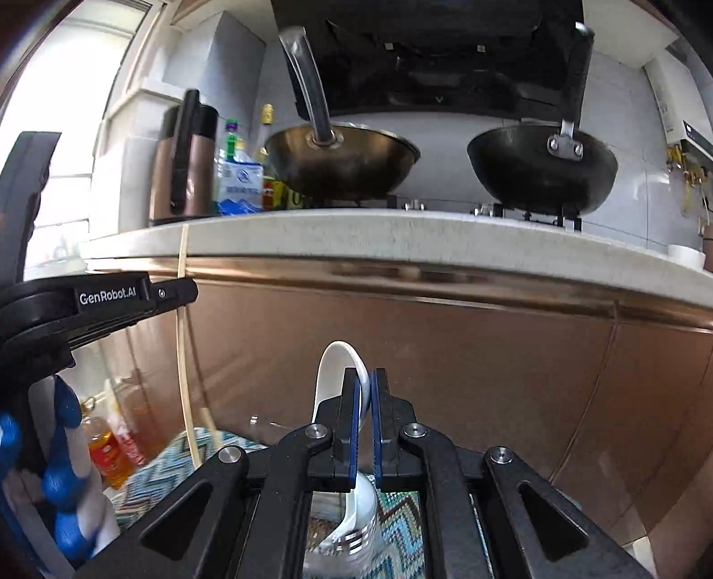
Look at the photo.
the spot at (396, 381)/the holder near (344, 538) farther from lens - The spot at (396, 381).
the spot at (462, 78)/the spot at (240, 235) farther from lens - The spot at (462, 78).
the spot at (266, 133)/the spot at (267, 355) farther from lens - The spot at (266, 133).
the spot at (315, 235)/the spot at (327, 471) farther from lens - The spot at (315, 235).
